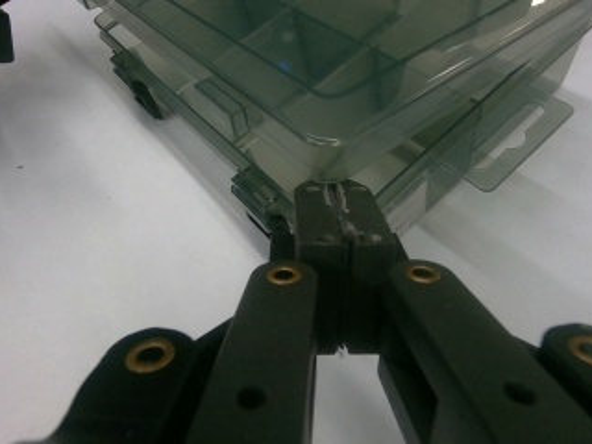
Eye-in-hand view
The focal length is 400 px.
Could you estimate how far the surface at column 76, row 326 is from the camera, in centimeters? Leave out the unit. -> 17.1
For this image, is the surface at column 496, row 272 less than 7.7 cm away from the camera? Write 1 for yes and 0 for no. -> 0
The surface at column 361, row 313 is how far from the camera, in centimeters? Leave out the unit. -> 8.3
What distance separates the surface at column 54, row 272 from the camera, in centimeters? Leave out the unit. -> 19.0
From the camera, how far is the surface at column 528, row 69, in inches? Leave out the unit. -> 5.2
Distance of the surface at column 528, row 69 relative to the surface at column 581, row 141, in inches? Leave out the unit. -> 1.9
